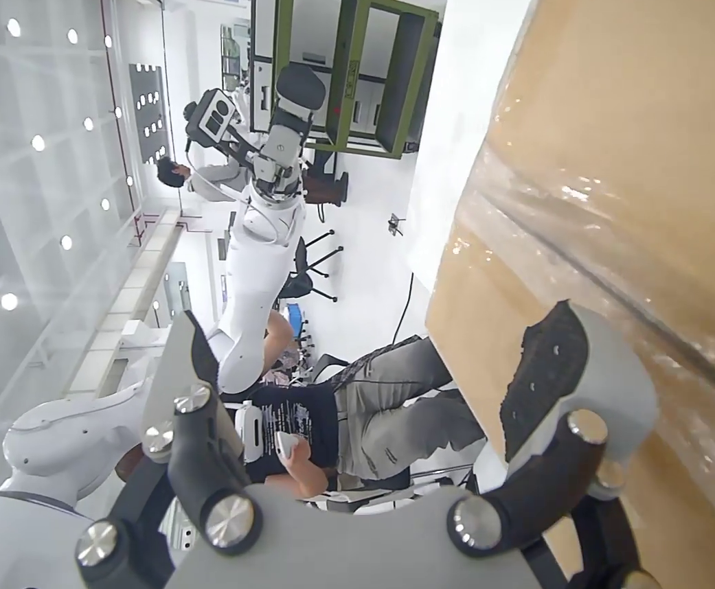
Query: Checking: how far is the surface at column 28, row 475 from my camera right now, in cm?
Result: 37.6 centimeters.
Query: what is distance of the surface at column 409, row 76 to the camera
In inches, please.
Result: 57.0 inches.
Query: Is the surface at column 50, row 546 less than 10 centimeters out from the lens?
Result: No.
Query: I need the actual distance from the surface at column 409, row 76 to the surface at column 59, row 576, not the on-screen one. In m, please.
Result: 1.792 meters.
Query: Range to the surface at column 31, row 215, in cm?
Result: 418.5 centimeters.
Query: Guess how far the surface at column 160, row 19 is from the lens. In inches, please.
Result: 193.8 inches.
